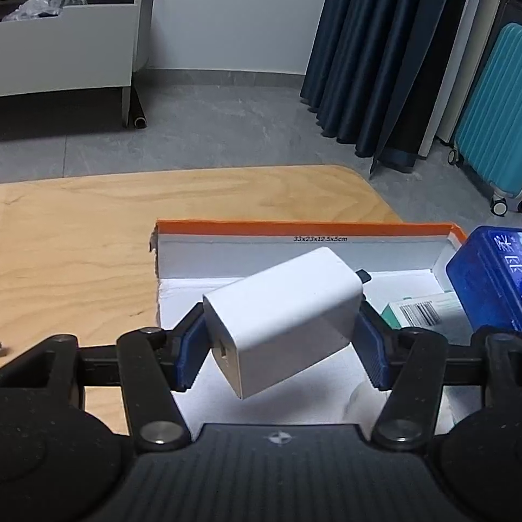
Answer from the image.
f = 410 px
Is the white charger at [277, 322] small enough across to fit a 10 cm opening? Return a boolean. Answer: True
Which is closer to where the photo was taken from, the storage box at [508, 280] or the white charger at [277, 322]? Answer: The white charger is closer.
